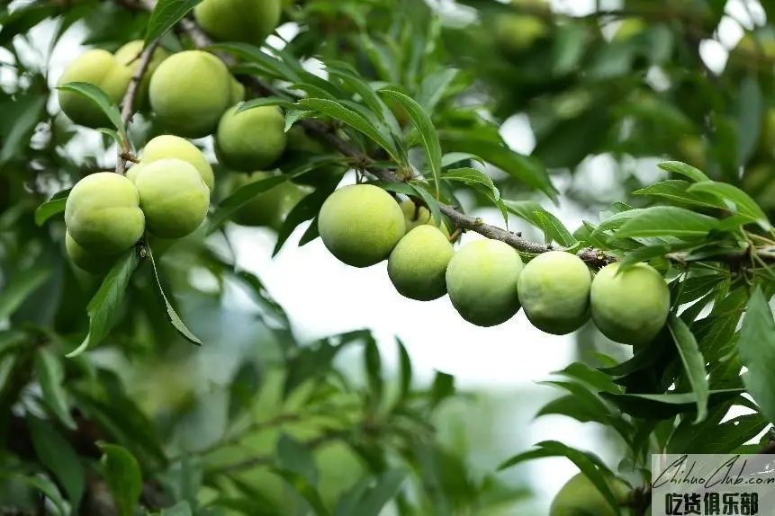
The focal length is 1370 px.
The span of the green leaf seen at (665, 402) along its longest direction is 6.4 centimeters.
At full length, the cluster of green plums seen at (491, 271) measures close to 16.3 centimeters.
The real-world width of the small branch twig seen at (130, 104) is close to 0.6 centimeters.
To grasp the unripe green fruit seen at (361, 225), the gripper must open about 4.0 centimeters.
